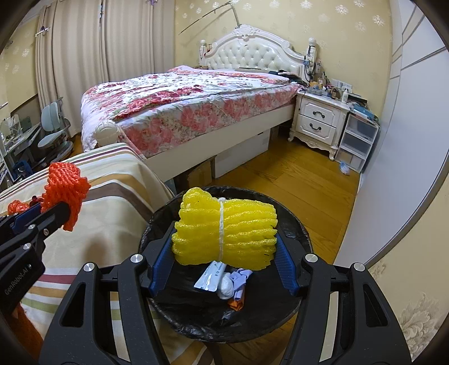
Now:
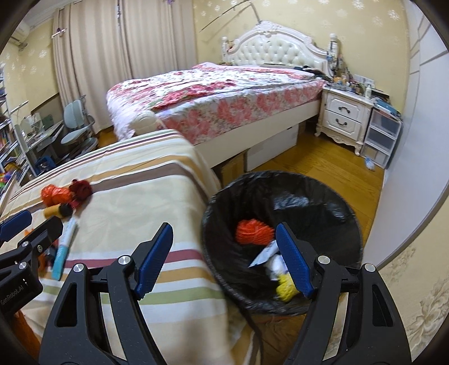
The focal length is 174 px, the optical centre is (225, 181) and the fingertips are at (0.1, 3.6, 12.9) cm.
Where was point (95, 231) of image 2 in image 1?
[47, 248]
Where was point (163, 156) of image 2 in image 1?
[107, 174]
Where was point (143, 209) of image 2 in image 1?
[82, 230]
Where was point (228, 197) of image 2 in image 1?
[169, 215]
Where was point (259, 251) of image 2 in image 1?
[205, 270]
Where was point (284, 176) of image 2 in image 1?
[232, 191]
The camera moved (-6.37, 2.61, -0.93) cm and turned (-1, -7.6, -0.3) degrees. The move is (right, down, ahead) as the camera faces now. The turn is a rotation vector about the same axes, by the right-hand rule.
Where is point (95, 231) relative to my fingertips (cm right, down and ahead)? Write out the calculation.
Same point in image 1: (47, 248)
Lens distortion: too large to triangulate
Depth ≈ 17.1 cm
Right of the camera ≈ -16.7 cm
Down from the camera ≈ 6.5 cm
From the fingertips = (right, down, depth) − fingertips = (-16.7, 6.5, 17.1) − (0.1, 3.6, 12.9) = (-16.8, 2.9, 4.2) cm
Between the fingers? no
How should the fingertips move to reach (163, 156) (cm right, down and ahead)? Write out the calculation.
Same point in image 1: (107, 174)
Lens distortion: too large to triangulate
Depth ≈ 29.1 cm
Right of the camera ≈ -10.9 cm
Down from the camera ≈ -4.4 cm
From the fingertips = (right, down, depth) − fingertips = (-10.9, -4.4, 29.1) − (0.1, 3.6, 12.9) = (-11.0, -8.0, 16.2) cm
Between the fingers? no
